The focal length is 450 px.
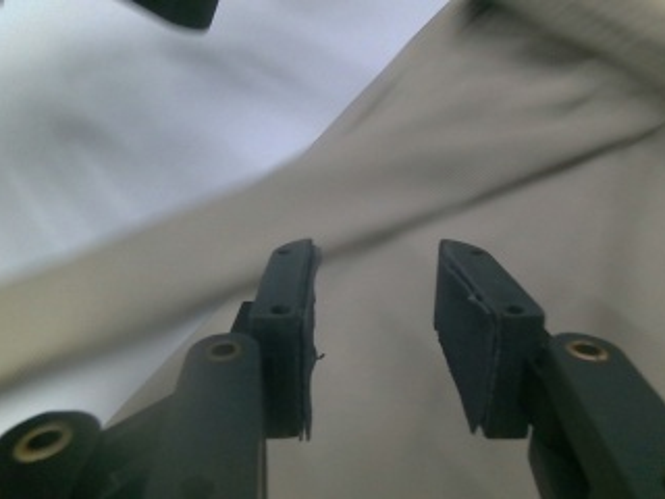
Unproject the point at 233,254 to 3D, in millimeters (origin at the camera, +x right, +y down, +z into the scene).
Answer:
(-37, 2, 171)

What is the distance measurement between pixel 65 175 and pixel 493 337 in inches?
8.36

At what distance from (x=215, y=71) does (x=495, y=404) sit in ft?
0.693

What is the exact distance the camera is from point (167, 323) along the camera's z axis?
6.34 inches

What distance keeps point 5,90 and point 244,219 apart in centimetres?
19.0

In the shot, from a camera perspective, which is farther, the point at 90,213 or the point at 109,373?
the point at 90,213

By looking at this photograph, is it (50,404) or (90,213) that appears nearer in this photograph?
(50,404)

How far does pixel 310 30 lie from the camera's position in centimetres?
22.6

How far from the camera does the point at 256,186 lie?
0.184 metres

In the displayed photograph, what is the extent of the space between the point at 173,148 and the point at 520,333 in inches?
7.08

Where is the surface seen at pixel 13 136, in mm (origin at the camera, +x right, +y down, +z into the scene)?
(-166, -59, 235)

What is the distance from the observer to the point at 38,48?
274mm

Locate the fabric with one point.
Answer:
(522, 175)

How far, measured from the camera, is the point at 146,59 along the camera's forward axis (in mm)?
245

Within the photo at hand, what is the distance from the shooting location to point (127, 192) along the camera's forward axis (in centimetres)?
19.7

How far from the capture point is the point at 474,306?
7.4cm

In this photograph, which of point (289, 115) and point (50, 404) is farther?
point (289, 115)

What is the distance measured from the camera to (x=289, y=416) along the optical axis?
7.0 cm
